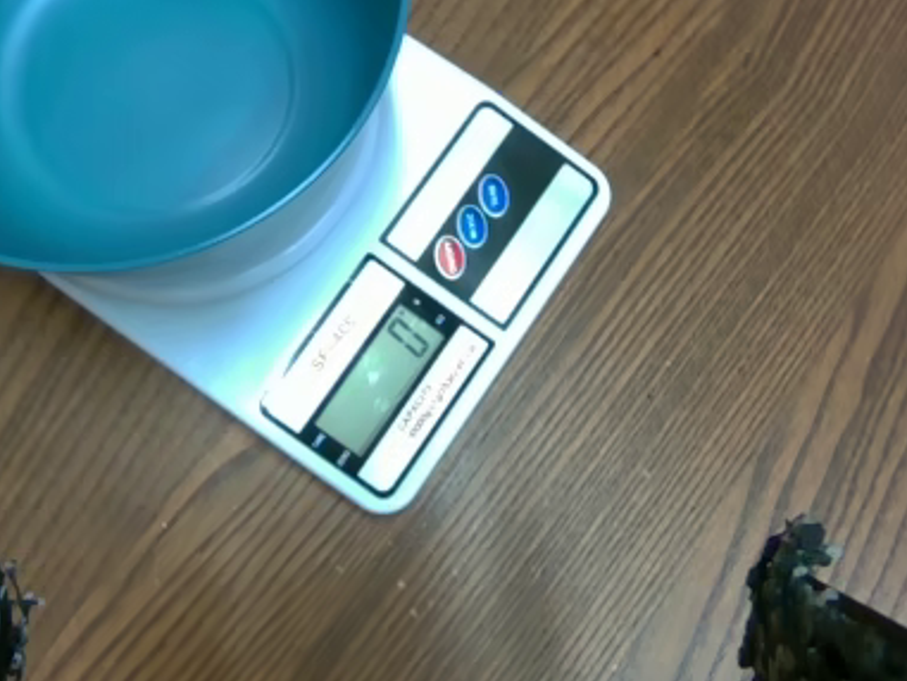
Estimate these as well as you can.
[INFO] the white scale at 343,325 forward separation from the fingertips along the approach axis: 0.17 metres.
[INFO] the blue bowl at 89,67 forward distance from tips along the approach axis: 0.21 metres.
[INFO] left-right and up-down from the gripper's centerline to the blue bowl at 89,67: Left 0.10 metres / up 0.04 metres.
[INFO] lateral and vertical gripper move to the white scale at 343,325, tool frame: Left 0.02 metres / down 0.05 metres.
